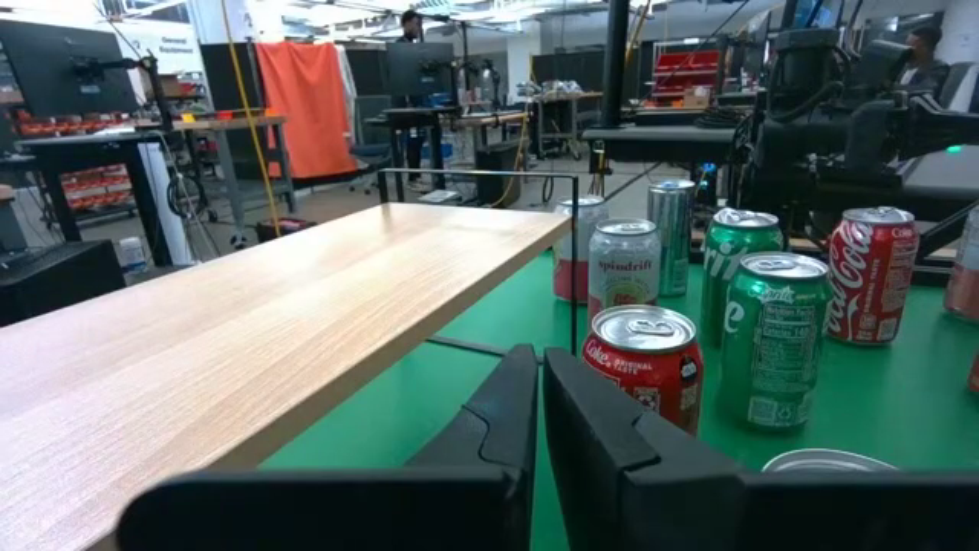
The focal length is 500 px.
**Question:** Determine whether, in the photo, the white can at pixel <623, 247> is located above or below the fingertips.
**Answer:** above

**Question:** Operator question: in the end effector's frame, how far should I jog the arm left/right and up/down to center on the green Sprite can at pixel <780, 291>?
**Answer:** right: 177 mm and down: 62 mm

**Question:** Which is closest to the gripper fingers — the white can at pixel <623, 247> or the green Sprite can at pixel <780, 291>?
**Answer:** the green Sprite can

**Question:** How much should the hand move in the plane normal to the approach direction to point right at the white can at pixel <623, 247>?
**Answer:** right: 103 mm and down: 67 mm

